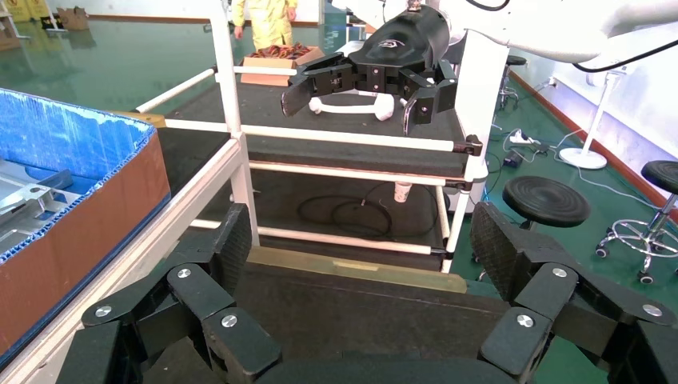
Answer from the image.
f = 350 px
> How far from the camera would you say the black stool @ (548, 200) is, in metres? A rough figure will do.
It's roughly 1.38 m from the lens.
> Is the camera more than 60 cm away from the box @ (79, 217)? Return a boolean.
False
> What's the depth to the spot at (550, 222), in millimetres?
Roughly 1306 mm.
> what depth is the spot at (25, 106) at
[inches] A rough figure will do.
That's 15 in.
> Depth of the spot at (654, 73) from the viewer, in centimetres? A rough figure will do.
Roughly 235 cm from the viewpoint.
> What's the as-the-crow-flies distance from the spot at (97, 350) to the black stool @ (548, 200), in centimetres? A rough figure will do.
157 cm
